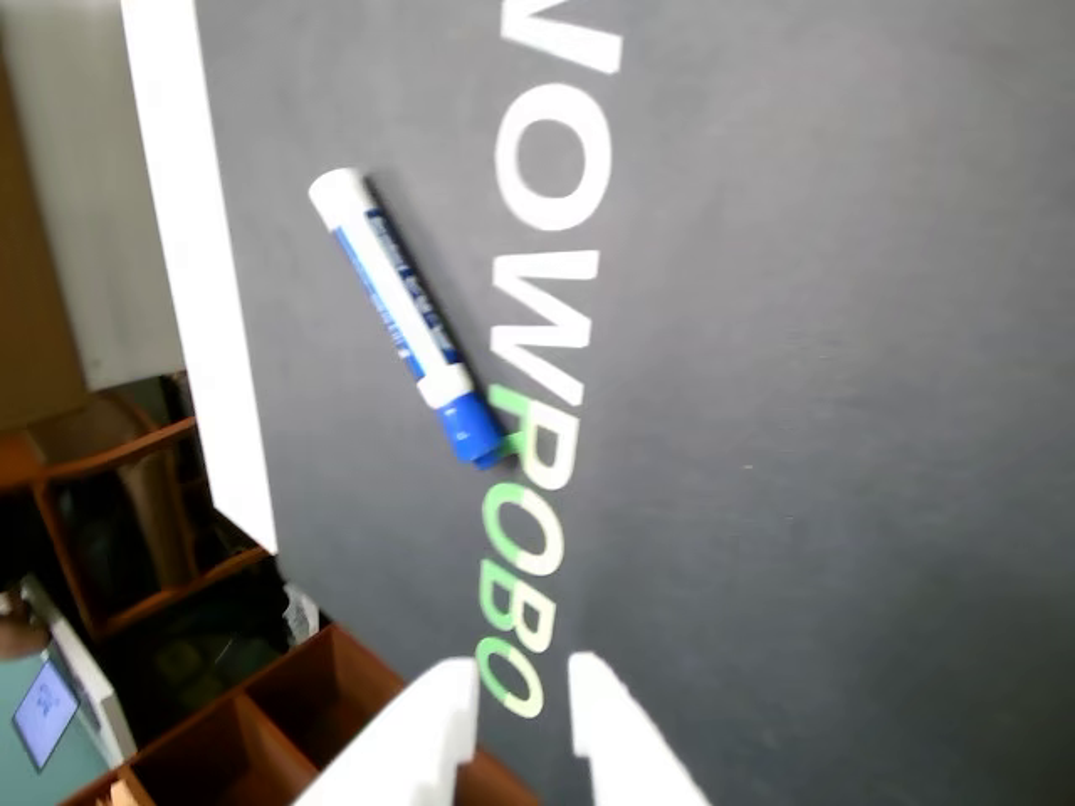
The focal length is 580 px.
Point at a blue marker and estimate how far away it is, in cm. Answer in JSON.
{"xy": [407, 318], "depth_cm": 20.8}
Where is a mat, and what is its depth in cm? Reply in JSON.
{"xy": [807, 422], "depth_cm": 14.8}
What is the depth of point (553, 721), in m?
0.26
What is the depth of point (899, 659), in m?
0.15
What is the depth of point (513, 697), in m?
0.27
